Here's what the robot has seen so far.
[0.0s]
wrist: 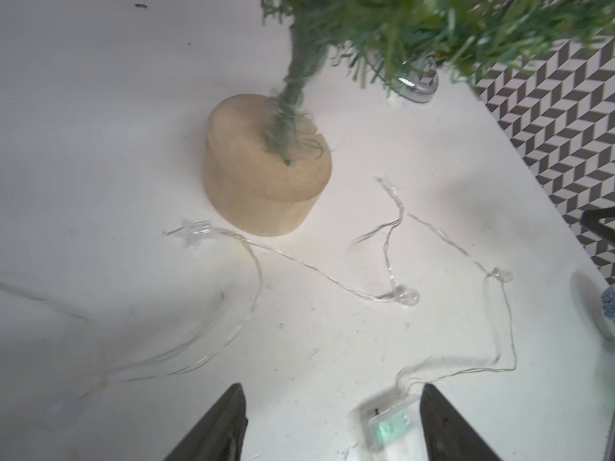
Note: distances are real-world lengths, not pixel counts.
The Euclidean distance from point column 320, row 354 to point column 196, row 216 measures 146 millimeters.
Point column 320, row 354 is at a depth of 205 millimeters.
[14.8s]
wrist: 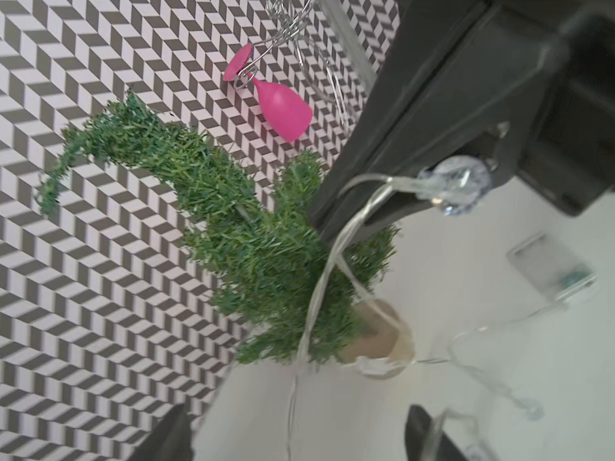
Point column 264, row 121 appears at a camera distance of 723 millimeters.
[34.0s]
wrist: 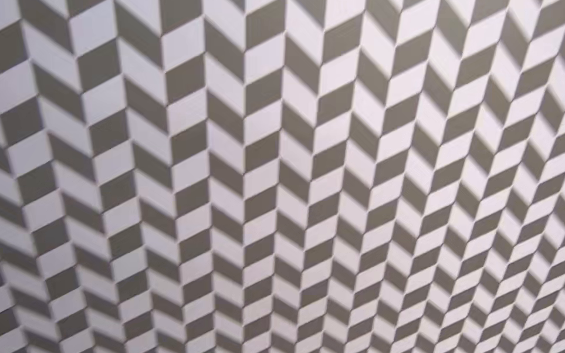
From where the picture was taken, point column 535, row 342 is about 395 millimeters away.
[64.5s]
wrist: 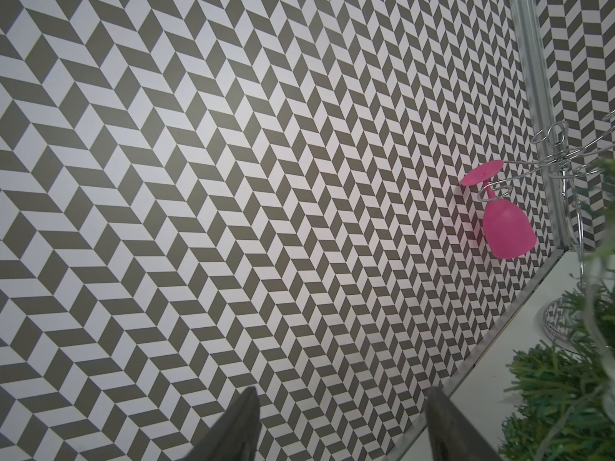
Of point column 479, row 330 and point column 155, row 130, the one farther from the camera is point column 479, row 330.
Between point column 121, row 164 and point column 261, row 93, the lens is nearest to point column 121, row 164.
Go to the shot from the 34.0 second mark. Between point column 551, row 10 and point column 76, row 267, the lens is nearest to point column 551, row 10.
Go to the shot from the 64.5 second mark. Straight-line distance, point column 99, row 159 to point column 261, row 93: 202 millimeters.
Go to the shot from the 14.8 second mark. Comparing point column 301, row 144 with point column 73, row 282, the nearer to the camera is point column 73, row 282.
